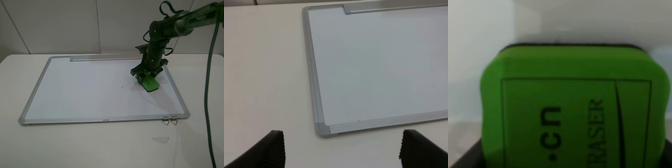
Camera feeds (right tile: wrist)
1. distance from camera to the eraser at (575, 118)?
About 3.7 inches.
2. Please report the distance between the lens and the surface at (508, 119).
About 3.7 inches.
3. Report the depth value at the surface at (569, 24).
About 4.4 inches.
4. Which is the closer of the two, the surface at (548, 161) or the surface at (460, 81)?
The surface at (548, 161).
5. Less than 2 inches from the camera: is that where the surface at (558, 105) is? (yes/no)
No.
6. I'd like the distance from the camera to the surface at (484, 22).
About 4.4 inches.
